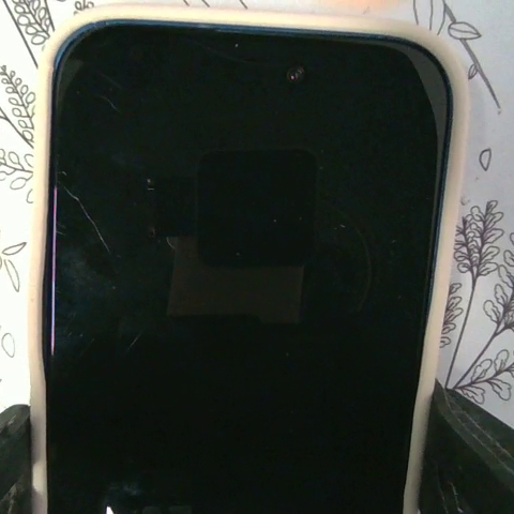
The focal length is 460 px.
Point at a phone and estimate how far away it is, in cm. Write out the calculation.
Pixel: (251, 133)
Edges: (33, 256), (449, 272)
Size in pixels = √((449 − 33)² + (272 − 256)²) = 416 px
Actual size ≈ 8.2 cm
Distance from the camera = focal length × actual size ÷ size in pixels = 460 × 8.2 ÷ 416 = 9.1 cm
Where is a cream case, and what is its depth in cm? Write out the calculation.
Pixel: (216, 286)
Edges: (32, 256), (448, 273)
Size in pixels = √((448 − 32)² + (273 − 256)²) = 416 px
Actual size ≈ 8.2 cm
Distance from the camera = focal length × actual size ÷ size in pixels = 460 × 8.2 ÷ 416 = 9.1 cm
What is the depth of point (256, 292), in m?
0.089
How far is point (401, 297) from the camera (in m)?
0.089
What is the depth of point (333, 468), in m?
0.092
